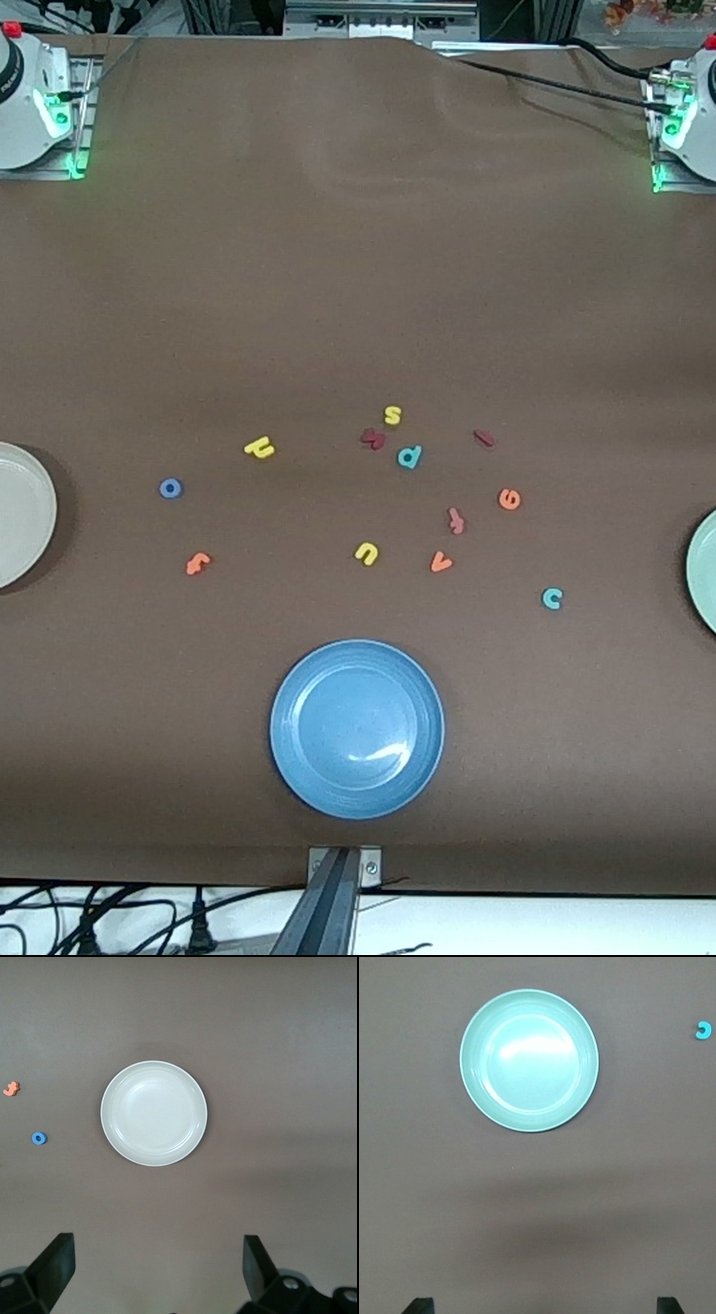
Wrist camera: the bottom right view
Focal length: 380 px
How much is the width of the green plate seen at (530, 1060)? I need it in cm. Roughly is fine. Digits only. 20
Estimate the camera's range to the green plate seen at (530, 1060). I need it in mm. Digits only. 551
